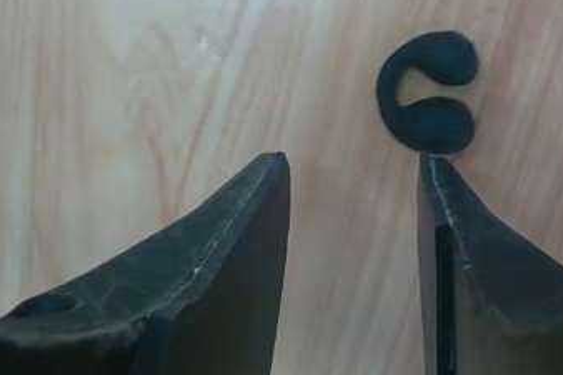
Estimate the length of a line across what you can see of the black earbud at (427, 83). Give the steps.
Physical size ≈ 2.7 cm
Edges: (422, 151), (431, 33)
Size in the image = √((431 - 422)² + (151 - 33)²) = 118 px
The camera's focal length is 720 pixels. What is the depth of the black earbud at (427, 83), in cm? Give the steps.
Distance = focal length · physical size / size in the image = 720 · 2.7 / 118 = 16.5 cm
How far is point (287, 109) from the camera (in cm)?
16.8
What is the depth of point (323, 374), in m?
0.186
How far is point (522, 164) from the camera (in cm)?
16.8
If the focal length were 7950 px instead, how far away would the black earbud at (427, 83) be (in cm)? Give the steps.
Distance = focal length · physical size / size in the image = 7950 · 2.7 / 118 = 181.9 cm
